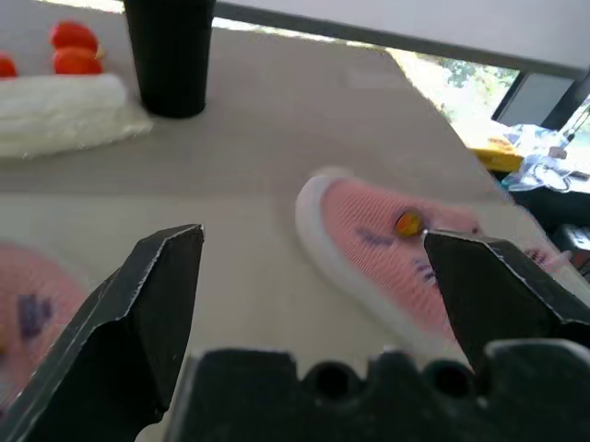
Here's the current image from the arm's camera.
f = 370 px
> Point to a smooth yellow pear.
smooth yellow pear not found
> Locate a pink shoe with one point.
(387,254)
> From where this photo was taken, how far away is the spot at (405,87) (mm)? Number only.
547
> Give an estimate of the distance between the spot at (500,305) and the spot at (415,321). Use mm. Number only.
156
